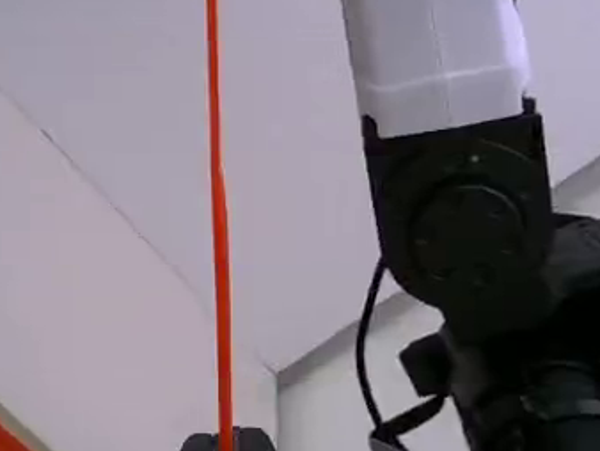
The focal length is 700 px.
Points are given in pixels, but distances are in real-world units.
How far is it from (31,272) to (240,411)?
0.311m

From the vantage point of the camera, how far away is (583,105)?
32.54 inches

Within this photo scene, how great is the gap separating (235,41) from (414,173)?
582mm

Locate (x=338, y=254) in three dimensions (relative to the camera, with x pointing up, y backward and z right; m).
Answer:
(-0.036, -0.886, 0.046)

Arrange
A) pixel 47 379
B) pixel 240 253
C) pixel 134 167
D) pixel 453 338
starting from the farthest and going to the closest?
pixel 240 253 > pixel 134 167 > pixel 47 379 > pixel 453 338

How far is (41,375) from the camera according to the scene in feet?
1.750

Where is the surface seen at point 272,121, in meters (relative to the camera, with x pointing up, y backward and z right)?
(0.121, -0.813, -0.033)

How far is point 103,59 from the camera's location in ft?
2.525

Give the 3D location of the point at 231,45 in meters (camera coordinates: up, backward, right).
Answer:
(0.202, -0.775, -0.077)

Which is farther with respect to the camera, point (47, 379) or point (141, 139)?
point (141, 139)

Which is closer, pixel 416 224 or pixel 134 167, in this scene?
pixel 416 224

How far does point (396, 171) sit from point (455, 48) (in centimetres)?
4.3

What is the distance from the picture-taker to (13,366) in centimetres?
51.0

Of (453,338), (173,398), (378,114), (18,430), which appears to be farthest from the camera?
(173,398)

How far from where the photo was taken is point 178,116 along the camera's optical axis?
2.631 ft

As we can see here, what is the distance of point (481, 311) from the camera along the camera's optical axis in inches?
9.61

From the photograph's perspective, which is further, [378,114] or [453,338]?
[453,338]

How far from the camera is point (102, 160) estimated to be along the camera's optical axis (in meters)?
0.816

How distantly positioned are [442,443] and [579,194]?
35.5cm

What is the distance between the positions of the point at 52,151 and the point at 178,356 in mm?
278

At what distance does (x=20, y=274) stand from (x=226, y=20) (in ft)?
1.180

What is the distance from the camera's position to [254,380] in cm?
88.4

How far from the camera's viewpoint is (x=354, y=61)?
237 mm
